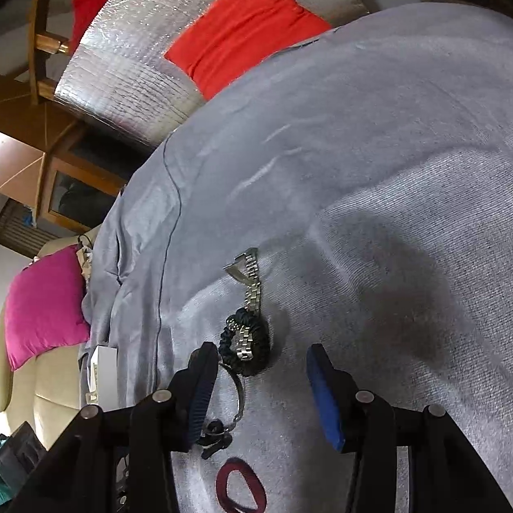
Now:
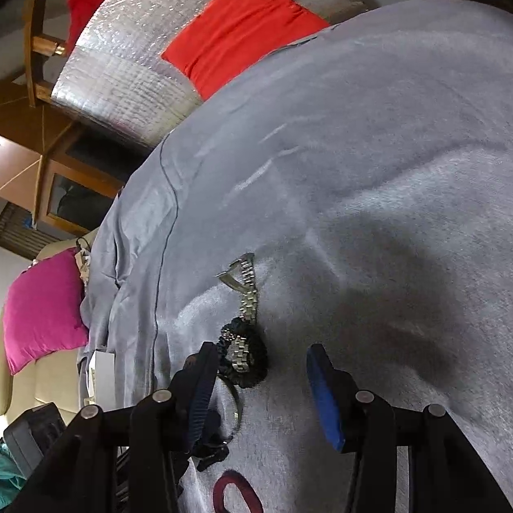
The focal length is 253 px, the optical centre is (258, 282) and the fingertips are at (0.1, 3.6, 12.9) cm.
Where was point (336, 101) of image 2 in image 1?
[337, 104]
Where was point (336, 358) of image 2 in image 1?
[337, 349]
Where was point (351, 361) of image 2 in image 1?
[351, 349]
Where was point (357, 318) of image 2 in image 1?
[356, 307]
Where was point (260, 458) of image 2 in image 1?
[264, 444]
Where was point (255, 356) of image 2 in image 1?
[259, 346]
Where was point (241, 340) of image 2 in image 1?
[245, 329]
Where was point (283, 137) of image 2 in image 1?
[286, 138]
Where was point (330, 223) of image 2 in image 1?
[331, 219]
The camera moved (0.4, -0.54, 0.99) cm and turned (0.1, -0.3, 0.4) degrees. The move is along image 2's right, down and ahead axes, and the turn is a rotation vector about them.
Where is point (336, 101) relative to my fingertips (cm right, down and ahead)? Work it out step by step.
Match in image 1: (337, 104)
Lens distortion: too large to triangulate
Depth ≈ 20.1 cm
Right of the camera ≈ 8.1 cm
Down from the camera ≈ -18.6 cm
Offset = (right, down, depth) - fingertips = (8.1, -18.6, 20.1) - (0.1, 3.6, 12.9) = (8.0, -22.2, 7.2) cm
Between the fingers? no
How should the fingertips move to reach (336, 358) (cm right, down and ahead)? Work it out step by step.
Match in image 1: (337, 349)
Lens distortion: too large to triangulate
Depth ≈ 13.0 cm
Right of the camera ≈ 4.3 cm
Down from the camera ≈ 4.2 cm
Offset = (right, down, depth) - fingertips = (4.3, 4.2, 13.0) - (0.1, 3.6, 12.9) = (4.2, 0.6, 0.1) cm
Between the fingers? maybe
